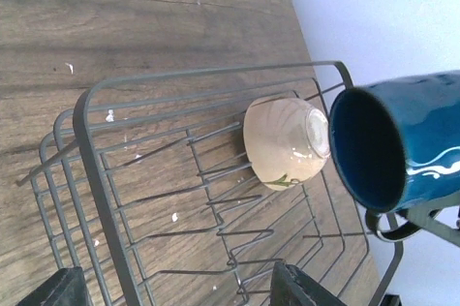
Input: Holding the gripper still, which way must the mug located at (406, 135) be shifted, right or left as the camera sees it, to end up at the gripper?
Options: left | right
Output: left
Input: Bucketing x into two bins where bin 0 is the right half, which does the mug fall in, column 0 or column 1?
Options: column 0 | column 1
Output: column 0
